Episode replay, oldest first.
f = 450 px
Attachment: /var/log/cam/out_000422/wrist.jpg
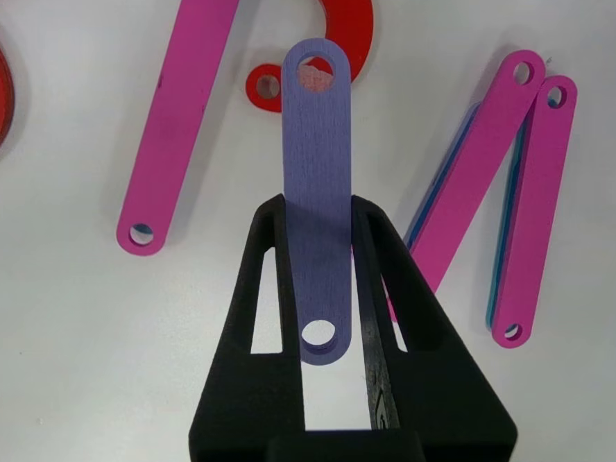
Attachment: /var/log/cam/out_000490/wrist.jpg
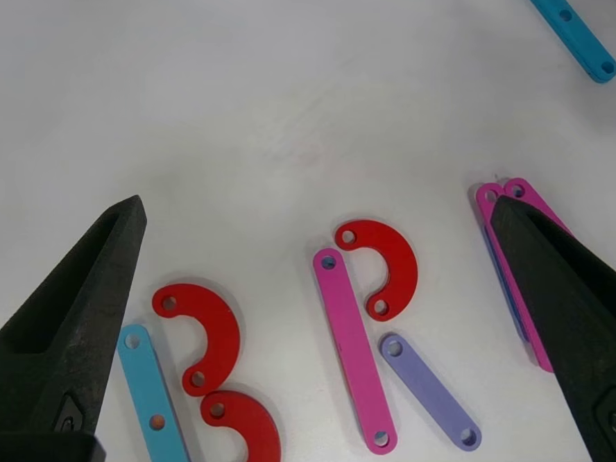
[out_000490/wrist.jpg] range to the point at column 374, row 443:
274 millimetres
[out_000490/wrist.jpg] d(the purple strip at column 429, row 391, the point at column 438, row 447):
36 millimetres
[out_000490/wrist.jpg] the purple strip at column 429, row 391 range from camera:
289 millimetres
